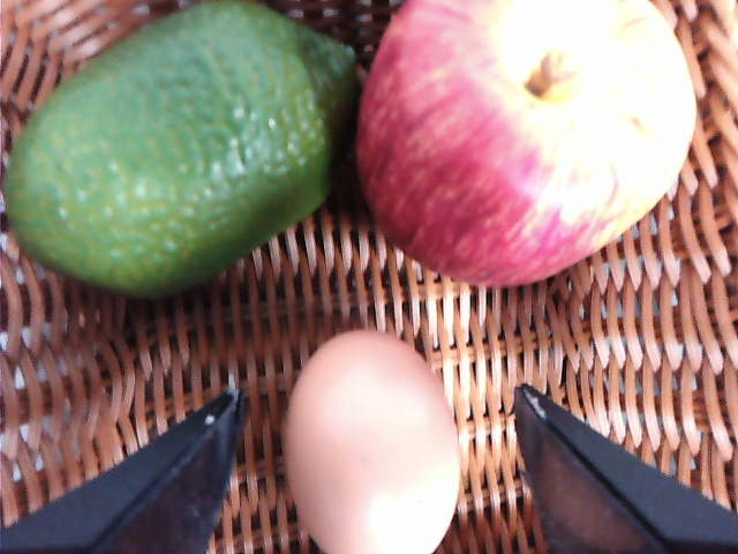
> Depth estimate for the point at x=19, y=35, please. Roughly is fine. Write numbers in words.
five inches
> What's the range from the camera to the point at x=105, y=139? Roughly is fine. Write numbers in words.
four inches
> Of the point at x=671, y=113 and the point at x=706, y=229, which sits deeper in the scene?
the point at x=706, y=229
